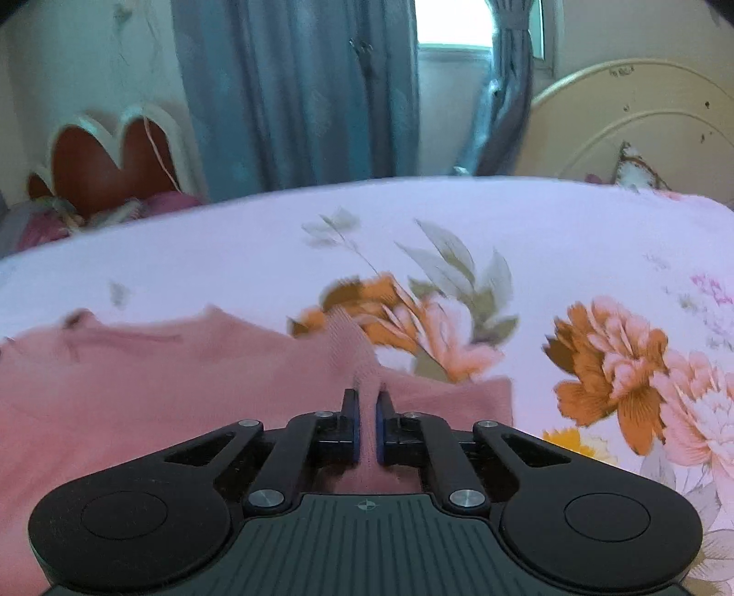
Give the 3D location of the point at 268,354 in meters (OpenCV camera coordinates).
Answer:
(-0.058, 0.024, 0.198)

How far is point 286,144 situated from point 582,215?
105.7 centimetres

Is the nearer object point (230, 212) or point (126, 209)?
point (230, 212)

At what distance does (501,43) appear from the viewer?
747 millimetres

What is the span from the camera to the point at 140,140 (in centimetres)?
110.4

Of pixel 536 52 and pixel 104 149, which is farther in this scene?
pixel 104 149

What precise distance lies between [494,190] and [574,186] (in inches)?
4.91

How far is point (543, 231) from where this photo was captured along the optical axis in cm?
27.4

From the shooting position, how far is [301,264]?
26.8cm

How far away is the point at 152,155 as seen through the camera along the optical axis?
3.760 ft

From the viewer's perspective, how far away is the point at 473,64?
904 millimetres

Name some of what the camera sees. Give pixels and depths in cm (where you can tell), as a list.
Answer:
- cream round headboard (642,124)
- bedsheet (574,257): 24.2 cm

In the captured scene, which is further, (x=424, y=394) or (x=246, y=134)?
(x=246, y=134)

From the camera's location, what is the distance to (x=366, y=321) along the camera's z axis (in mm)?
218

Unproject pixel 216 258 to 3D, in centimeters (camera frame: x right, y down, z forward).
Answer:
(-13.9, -5.2, 29.4)

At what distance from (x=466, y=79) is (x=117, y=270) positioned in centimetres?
117.8

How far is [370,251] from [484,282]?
93 mm

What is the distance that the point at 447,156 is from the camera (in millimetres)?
1107
